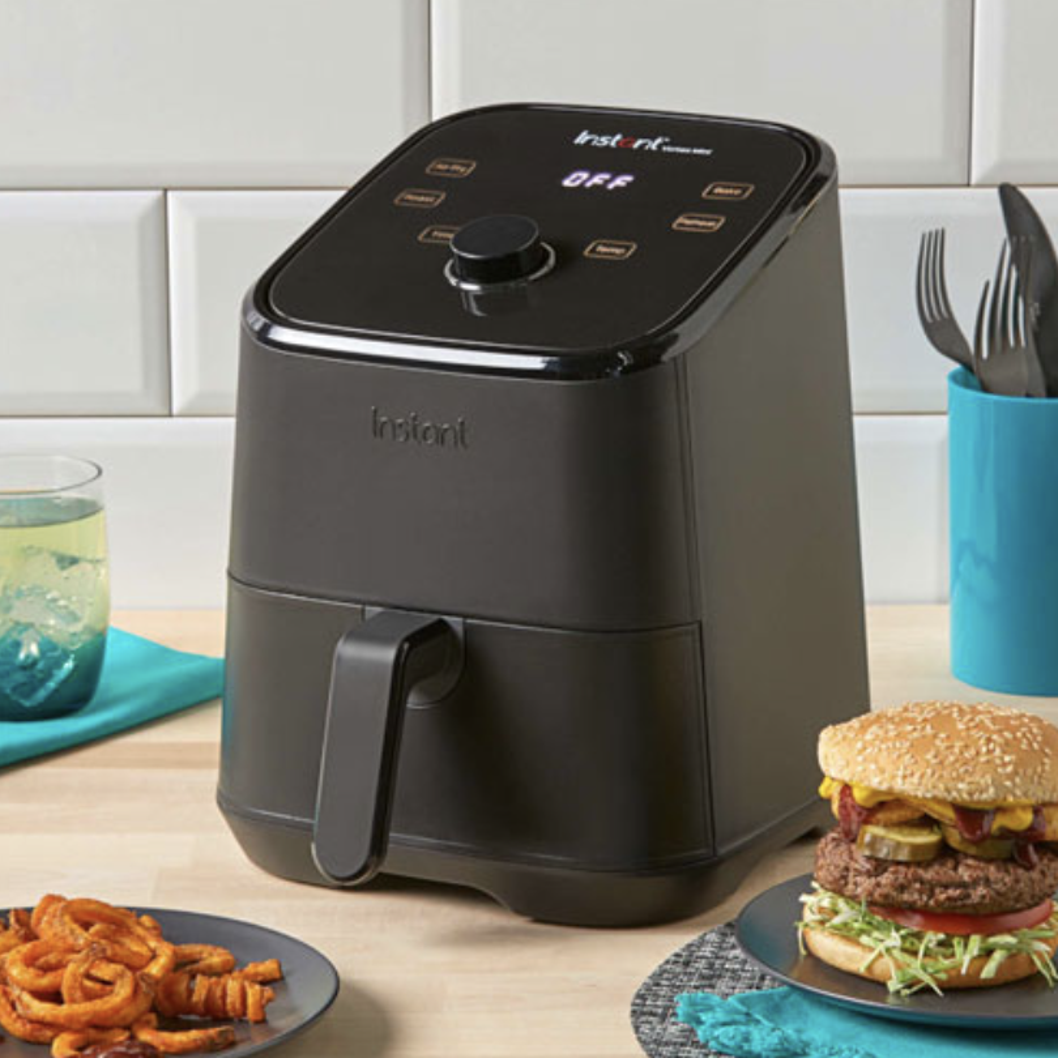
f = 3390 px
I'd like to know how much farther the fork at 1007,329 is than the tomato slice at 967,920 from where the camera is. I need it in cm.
33.0
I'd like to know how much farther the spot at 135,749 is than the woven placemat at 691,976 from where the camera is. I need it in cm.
27.0
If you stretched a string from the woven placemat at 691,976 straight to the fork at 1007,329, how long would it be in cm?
41.8
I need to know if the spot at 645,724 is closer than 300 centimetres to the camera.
Yes.
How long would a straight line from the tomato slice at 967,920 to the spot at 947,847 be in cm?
2.9
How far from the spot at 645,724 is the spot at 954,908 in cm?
12.5
